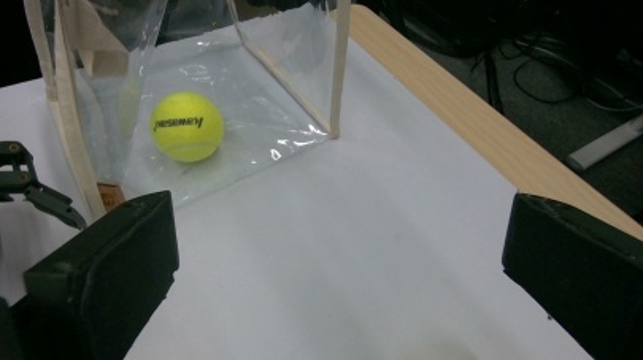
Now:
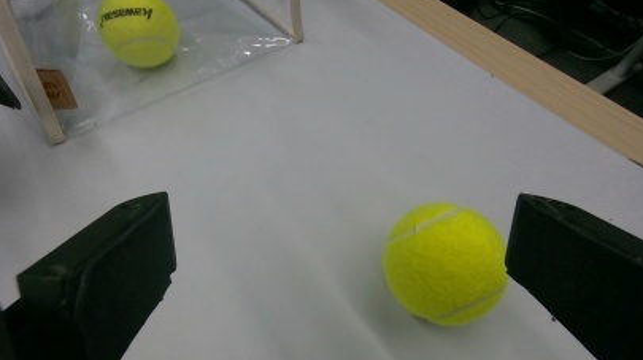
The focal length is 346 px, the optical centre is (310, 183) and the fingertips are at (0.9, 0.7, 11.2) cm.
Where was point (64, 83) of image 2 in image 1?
[120, 194]
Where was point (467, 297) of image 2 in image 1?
out of view
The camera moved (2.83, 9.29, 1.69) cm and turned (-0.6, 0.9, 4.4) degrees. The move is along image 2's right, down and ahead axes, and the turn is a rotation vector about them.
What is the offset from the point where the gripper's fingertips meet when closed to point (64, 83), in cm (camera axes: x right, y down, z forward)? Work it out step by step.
Match in image 1: (120, 194)
Lens distortion: small
Corrected for the turn = (120, 194) rotated by (0.6, -0.9, -4.4) degrees = (114, 205)
Shift in y = 205 - 83 = 122 px
Pixels from centre = 205 - 183 = 22 px
Depth = (focal length * move down - pixels from centre * move ahead) / shift = (346 * 9.29 - 22 * 1.69) / 122 = (3214.34 - 37.18) / 122 = 3177.16 / 122 = 26.0 cm
Right of the camera: about -18.7 cm
Down from the camera: about -7.6 cm
Offset = (right, down, depth) - fingertips = (-18.7, -7.6, 26.0) - (0.9, 0.7, 11.2) = (-19.6, -8.3, 14.8) cm
Would the fingertips close on that exact spot? no
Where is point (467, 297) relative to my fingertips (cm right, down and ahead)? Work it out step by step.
Match in image 1: out of view, so can't triangulate
Depth: about 16.4 cm
Right of the camera = (x - centre x) * depth / focal length = (467 - 310) * 16.4 / 346 = 7.4 cm
Down from the camera = (y - centre y) * depth / focal length = (297 - 183) * 16.4 / 346 = 5.4 cm
Offset = (right, down, depth) - fingertips = (7.4, 5.4, 16.4) - (0.9, 0.7, 11.2) = (6.5, 4.7, 5.2) cm
Would the fingertips close on that exact spot? no
